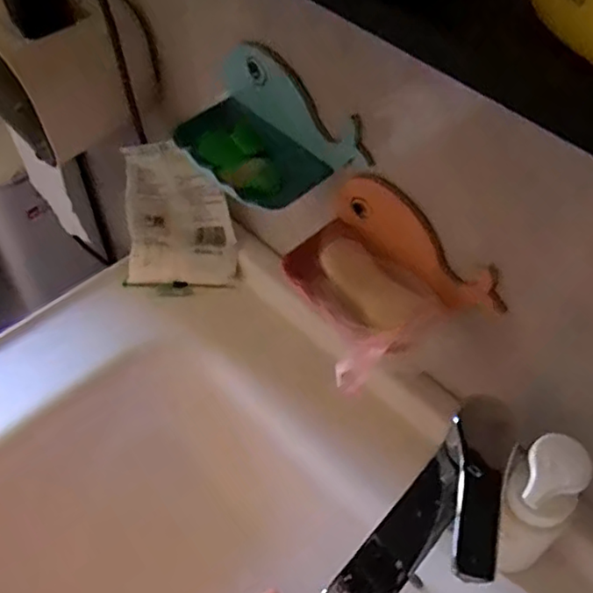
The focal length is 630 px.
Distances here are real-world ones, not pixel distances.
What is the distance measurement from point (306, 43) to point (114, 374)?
1.158 ft

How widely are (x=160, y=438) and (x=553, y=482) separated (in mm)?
353

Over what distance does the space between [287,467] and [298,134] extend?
339mm

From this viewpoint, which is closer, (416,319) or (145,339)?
(416,319)

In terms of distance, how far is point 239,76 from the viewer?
0.52 metres

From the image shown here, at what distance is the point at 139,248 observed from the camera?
65.4 centimetres

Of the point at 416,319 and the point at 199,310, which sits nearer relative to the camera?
the point at 416,319

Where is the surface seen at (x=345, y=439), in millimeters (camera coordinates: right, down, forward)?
(51, 151, 660)

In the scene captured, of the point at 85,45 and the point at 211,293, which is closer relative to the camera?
the point at 85,45

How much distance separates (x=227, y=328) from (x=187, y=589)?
10.44 inches

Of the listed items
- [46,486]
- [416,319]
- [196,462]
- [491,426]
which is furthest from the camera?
[196,462]

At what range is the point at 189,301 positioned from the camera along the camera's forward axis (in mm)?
650

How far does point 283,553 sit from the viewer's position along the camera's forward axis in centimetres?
65.2

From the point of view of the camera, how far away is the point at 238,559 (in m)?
0.64

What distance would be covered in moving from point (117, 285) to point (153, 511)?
0.746ft

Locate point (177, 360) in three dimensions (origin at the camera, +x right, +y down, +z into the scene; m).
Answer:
(-0.117, 0.063, 0.616)

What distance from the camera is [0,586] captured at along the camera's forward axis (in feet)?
1.78

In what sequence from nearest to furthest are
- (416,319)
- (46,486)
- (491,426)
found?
(491,426), (416,319), (46,486)

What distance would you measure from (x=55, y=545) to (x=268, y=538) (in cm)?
20.8

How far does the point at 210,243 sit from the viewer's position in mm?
657

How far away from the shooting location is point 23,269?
1037mm

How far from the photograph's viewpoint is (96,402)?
58.6 cm

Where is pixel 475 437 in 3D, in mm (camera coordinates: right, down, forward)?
(113, 89, 395)
